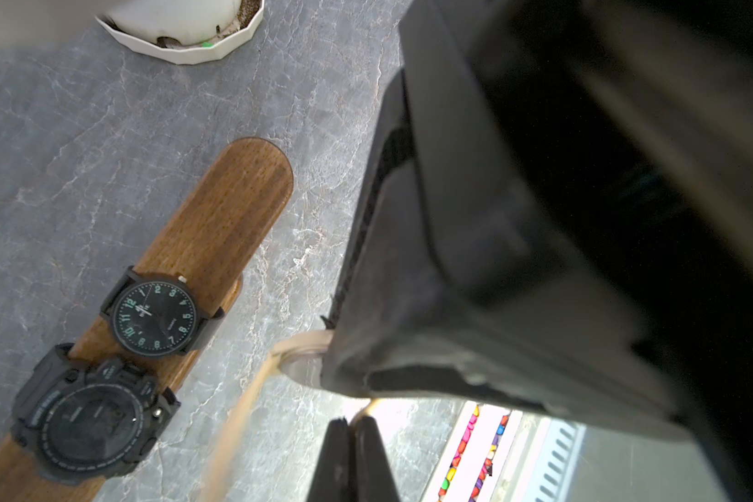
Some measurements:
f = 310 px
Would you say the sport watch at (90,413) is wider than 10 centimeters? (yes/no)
no
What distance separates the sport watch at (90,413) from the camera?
14.6 centimeters, roughly.
